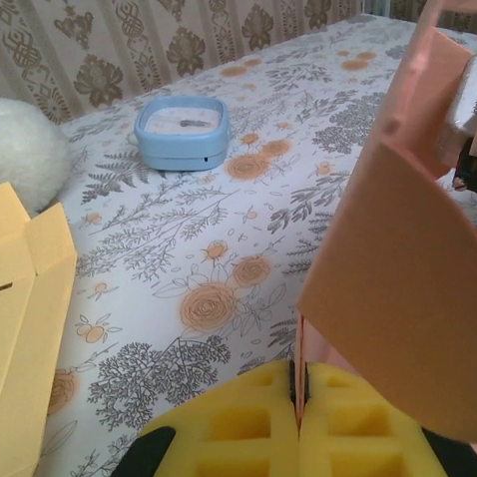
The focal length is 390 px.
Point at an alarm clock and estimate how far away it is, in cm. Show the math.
Position in the image: (182, 132)
Opposite edges: (134, 133), (230, 133)
Size in the image = 230 − 134 = 96 px
Physical size ≈ 9.1 cm
Depth = focal length × physical size ÷ size in the image = 390 × 9.1 ÷ 96 = 37.0 cm
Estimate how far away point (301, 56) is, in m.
0.61
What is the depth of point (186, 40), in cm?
59.7
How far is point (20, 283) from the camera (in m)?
0.28
